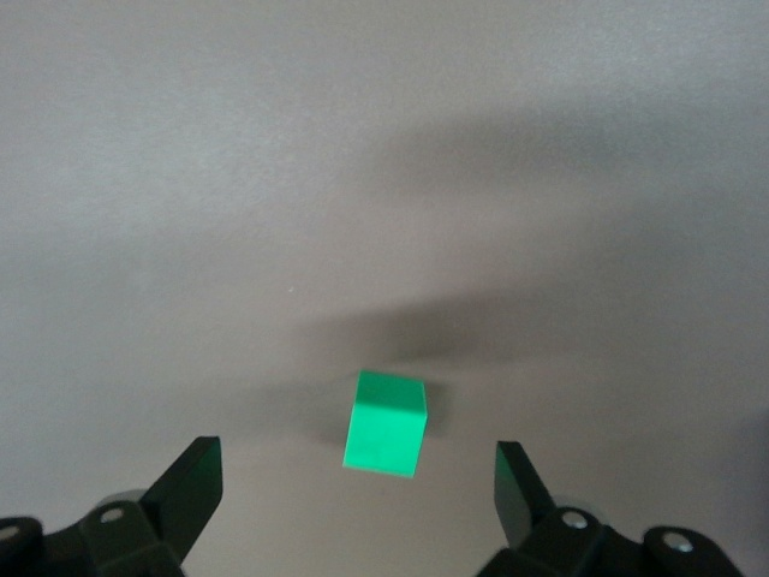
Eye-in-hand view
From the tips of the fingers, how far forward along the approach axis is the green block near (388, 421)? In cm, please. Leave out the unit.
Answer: 5.8
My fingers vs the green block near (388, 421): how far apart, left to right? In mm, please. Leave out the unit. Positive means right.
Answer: +10
